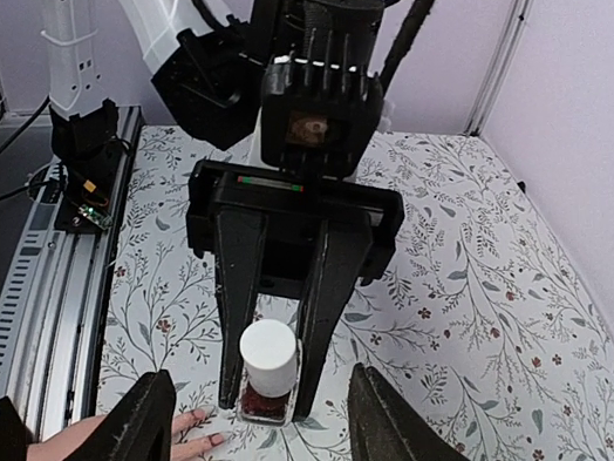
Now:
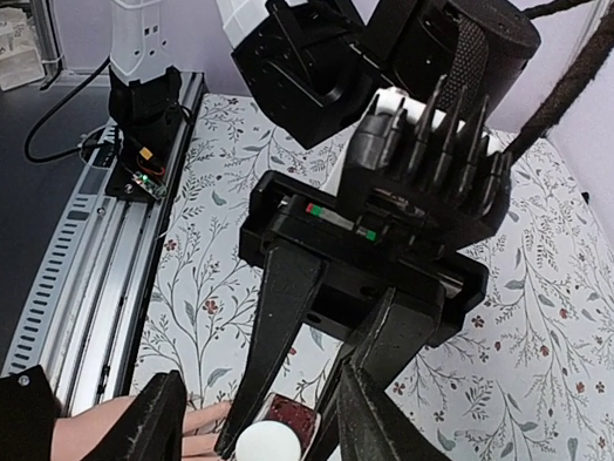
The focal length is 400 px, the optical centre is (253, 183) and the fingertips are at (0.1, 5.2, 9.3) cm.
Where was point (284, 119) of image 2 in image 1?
[200, 130]
